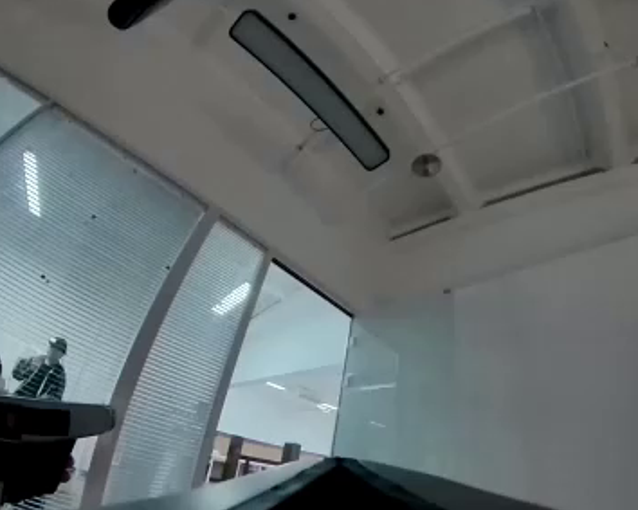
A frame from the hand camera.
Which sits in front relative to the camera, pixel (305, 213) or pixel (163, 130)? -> pixel (163, 130)
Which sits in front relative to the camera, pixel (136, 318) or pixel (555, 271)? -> pixel (136, 318)
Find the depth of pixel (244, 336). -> roughly 1.47 m
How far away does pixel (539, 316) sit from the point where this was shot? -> roughly 1.36 m
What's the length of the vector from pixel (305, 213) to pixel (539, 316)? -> roughly 1.90 m
